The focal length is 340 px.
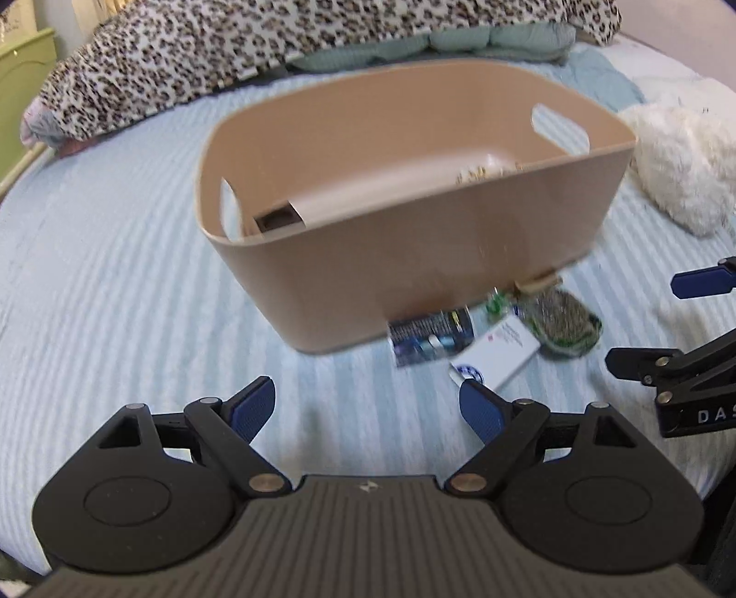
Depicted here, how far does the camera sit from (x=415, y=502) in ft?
0.180

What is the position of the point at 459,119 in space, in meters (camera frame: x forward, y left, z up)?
(0.318, -0.095, 0.192)

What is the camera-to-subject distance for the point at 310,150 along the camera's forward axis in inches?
11.79

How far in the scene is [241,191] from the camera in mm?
261

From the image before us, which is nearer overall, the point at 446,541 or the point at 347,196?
the point at 446,541

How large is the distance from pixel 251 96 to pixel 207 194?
1.627 ft

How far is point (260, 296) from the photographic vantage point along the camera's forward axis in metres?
0.172

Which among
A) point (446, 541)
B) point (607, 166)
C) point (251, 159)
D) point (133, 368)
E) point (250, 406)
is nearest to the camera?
point (446, 541)

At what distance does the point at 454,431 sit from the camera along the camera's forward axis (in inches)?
7.44

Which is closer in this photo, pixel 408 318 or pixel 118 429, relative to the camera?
pixel 118 429

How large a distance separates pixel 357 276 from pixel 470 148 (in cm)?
26.4

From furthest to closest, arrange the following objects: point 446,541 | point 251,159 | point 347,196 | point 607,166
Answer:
1. point 347,196
2. point 251,159
3. point 607,166
4. point 446,541

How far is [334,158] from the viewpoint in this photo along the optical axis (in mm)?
314

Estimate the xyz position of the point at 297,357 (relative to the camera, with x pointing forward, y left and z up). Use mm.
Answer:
(226, 49, -39)

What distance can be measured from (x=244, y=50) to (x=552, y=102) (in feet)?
1.894

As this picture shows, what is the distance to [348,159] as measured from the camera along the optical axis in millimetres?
319

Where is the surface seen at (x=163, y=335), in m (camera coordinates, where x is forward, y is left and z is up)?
(0.242, 0.168, -0.028)

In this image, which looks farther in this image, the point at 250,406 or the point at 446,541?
the point at 250,406

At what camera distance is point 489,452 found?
7.0cm

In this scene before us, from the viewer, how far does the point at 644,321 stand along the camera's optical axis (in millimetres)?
213

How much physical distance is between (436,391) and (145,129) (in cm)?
74.1

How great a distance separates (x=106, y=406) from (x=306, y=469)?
17.7cm

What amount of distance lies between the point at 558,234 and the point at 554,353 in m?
0.081
